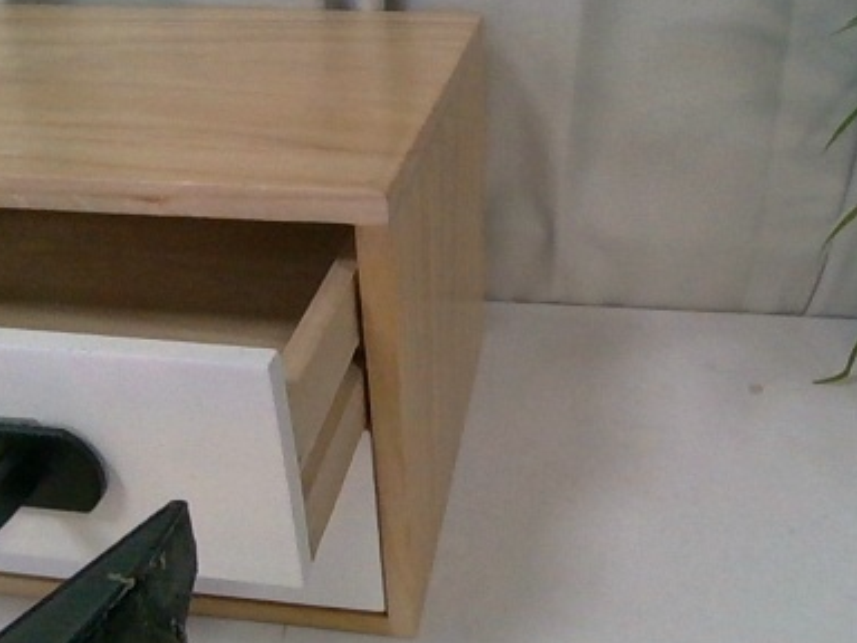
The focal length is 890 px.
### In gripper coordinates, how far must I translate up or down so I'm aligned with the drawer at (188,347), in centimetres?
4.9 cm down

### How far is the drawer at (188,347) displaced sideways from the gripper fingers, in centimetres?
8.0 cm left

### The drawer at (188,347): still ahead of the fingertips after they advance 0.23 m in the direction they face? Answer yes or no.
No

